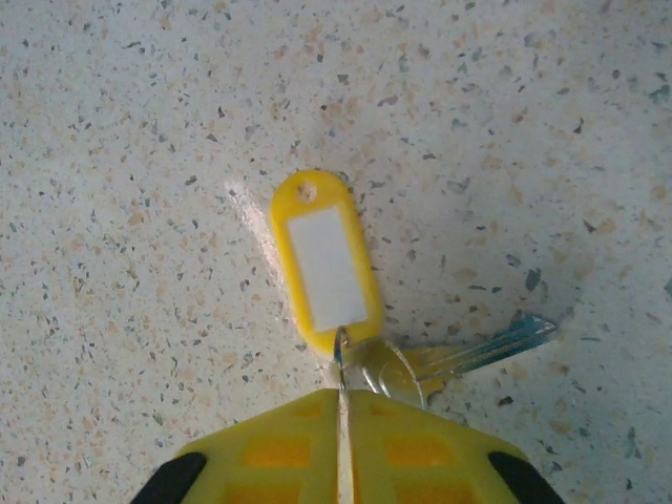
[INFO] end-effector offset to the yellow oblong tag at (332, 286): left: 0.00 m, then up: 0.02 m, then forward: 0.03 m
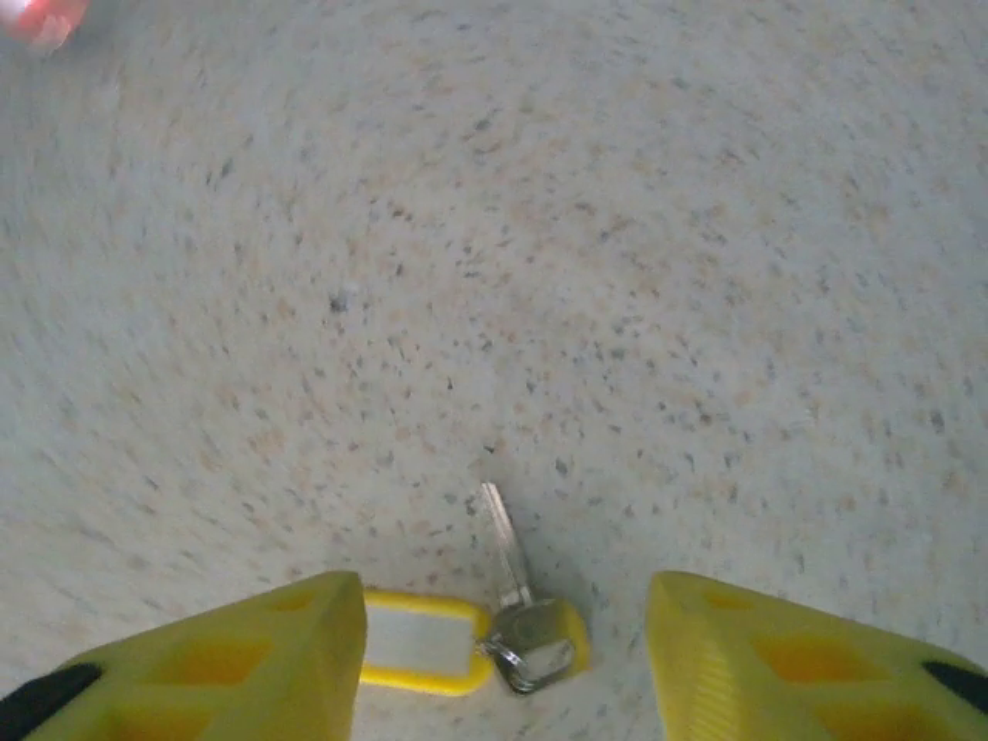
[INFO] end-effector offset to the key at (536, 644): right: 0.01 m, then down: 0.05 m, then forward: 0.04 m
